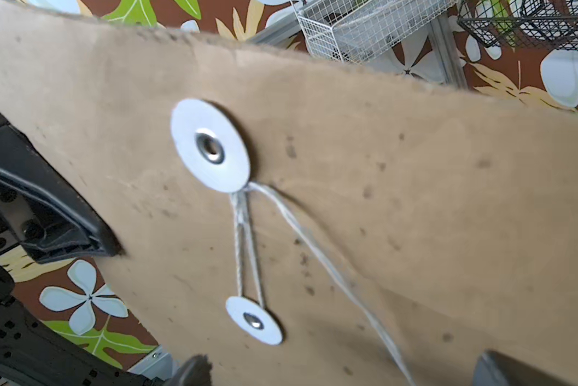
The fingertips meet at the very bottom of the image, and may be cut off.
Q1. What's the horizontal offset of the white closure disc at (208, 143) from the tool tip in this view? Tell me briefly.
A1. From here, 3.2 cm left.

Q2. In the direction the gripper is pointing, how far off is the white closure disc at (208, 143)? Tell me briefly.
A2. The white closure disc at (208, 143) is 1.7 cm ahead.

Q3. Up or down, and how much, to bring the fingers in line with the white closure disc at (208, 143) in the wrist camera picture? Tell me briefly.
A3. Around 5.3 cm up, I think.

